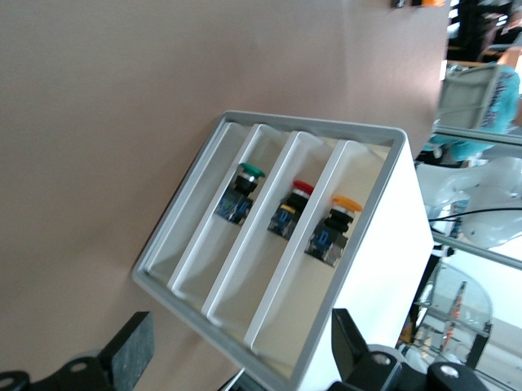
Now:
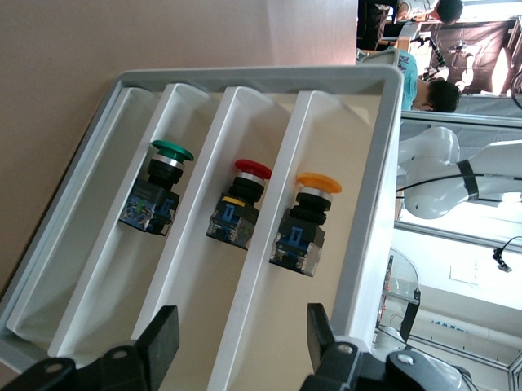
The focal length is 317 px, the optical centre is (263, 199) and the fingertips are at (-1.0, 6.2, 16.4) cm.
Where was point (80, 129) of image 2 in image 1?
[195, 149]
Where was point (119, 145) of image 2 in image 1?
[219, 161]
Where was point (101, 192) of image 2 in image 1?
[204, 192]
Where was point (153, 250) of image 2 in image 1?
[233, 234]
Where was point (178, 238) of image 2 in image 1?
[248, 228]
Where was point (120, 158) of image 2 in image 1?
[218, 170]
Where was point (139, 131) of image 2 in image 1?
[233, 153]
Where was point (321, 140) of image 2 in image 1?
[353, 173]
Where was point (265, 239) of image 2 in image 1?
[300, 235]
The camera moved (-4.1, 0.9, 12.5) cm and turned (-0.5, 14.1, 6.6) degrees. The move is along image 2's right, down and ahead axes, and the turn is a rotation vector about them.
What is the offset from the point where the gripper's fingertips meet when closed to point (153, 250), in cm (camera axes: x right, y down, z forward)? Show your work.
Same point in image 1: (233, 234)
Lens distortion: small
With the camera's turn undone = (233, 234) rotated by (0.5, -14.1, -6.6) degrees = (155, 241)
Disparity in y = 241 - 250 = -9 px, too small to triangulate
Depth by eye ≈ 27.5 cm
Right of the camera = (x - centre x) * depth / focal length = (153 - 263) * 27.5 / 317 = -9.5 cm
Down from the camera = (y - centre y) * depth / focal length = (250 - 199) * 27.5 / 317 = 4.4 cm
From the fingertips = (right, down, depth) - fingertips = (-9.5, 4.4, 27.5) - (-1.0, 6.2, 16.4) = (-8.5, -1.8, 11.1) cm
Between the fingers? no
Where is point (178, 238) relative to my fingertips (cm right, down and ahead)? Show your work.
Same point in image 1: (248, 228)
Lens distortion: small
With the camera's turn undone = (248, 228) rotated by (0.5, -14.1, -6.6) degrees = (171, 233)
Disparity in x = 171 - 178 = -7 px, too small to triangulate
Depth by eye ≈ 23.5 cm
Right of the camera = (x - centre x) * depth / focal length = (178 - 263) * 23.5 / 317 = -6.3 cm
Down from the camera = (y - centre y) * depth / focal length = (238 - 199) * 23.5 / 317 = 2.9 cm
From the fingertips = (right, down, depth) - fingertips = (-6.3, 2.9, 23.5) - (-1.0, 6.2, 16.4) = (-5.3, -3.3, 7.1) cm
Between the fingers? no
